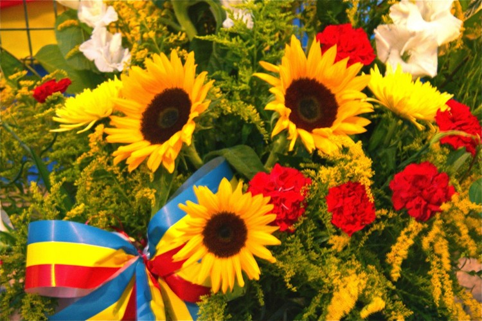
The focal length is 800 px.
the red carnation at (282, 193) depth	794 millimetres
straight-line distance the sunflower leaf at (240, 159) to the sunflower dark center at (165, 115)	97 millimetres
the sunflower dark center at (165, 115) depth estimate	840 millimetres
depth order the green leaf at (59, 62) vs the sunflower leaf at (240, 159) - farther	the green leaf
range to the white blossom at (407, 49)	918 millimetres
point (112, 104) z distance from camera	876 millimetres
closer: point (447, 72) or point (287, 174)	point (287, 174)
measured depth of point (215, 49)	966 millimetres
